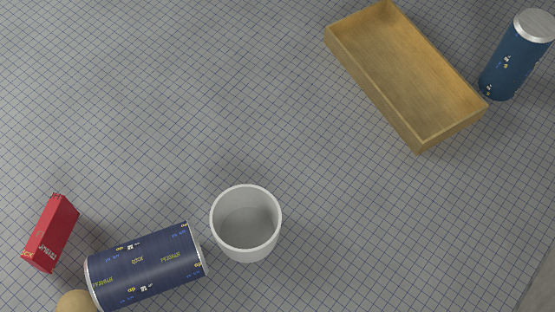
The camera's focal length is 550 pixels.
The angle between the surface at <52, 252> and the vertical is 0 degrees.
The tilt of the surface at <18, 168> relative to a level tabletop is 0 degrees.
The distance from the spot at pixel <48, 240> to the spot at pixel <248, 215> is 9.0 inches.
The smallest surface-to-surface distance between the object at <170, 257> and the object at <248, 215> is 0.7 inches.
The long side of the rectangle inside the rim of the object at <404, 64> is 8.3 inches.
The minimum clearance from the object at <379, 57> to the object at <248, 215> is 7.9 inches.
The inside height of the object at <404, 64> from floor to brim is 1.1 inches.
